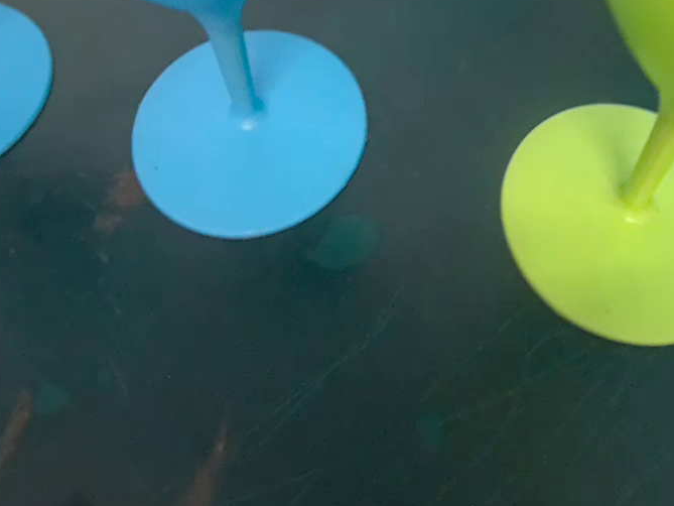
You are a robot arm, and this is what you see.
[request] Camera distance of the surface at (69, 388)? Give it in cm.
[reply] roughly 19.1 centimetres
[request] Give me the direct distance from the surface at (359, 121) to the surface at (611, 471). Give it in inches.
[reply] roughly 4.6 inches
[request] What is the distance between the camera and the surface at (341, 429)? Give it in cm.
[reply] roughly 18.2 centimetres
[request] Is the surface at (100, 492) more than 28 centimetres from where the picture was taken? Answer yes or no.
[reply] no
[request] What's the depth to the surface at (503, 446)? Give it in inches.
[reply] roughly 7.0 inches
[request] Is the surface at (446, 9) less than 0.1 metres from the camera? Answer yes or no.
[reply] no
